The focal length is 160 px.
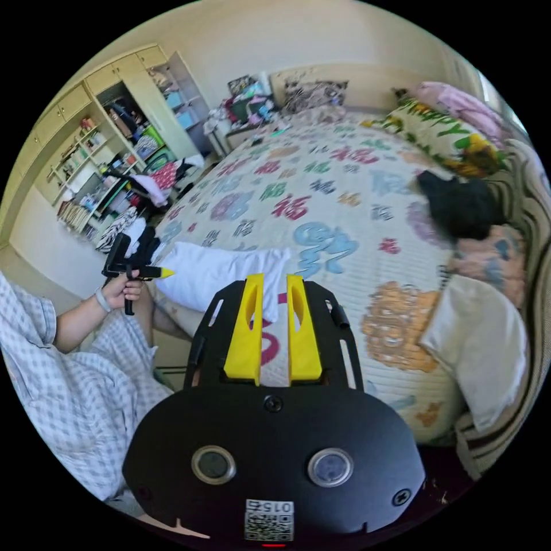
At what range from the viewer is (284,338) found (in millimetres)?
315

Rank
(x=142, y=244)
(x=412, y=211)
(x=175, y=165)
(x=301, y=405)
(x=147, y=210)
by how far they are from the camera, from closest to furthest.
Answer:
(x=301, y=405) → (x=412, y=211) → (x=142, y=244) → (x=175, y=165) → (x=147, y=210)

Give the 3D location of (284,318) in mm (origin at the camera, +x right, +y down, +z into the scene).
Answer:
(24, 81, 333)

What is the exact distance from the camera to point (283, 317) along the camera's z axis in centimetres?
33.5

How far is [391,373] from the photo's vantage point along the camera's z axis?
0.225 metres

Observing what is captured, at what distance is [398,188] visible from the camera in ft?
1.309

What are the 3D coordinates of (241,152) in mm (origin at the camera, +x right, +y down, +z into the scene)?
(-245, -977, 1003)

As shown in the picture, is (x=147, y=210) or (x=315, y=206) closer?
(x=315, y=206)

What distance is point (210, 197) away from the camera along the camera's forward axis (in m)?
0.720

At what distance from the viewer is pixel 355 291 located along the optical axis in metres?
0.313

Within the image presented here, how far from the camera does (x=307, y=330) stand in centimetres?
7.7

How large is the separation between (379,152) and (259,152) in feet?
2.436

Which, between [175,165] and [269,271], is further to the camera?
[175,165]

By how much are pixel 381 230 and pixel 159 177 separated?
5.494ft

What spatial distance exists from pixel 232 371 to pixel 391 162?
2.852 ft

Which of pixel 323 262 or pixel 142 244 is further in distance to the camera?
pixel 142 244

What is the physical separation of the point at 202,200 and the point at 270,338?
782 millimetres

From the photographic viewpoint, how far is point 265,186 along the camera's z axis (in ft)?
1.946

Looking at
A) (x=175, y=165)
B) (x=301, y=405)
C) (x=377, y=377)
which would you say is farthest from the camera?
(x=175, y=165)

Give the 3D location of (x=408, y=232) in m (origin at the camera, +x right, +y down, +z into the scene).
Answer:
(0.359, -0.127, 0.327)

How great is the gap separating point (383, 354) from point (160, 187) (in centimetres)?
174.0

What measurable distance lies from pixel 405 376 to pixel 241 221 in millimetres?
612

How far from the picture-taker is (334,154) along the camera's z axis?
23.62 inches
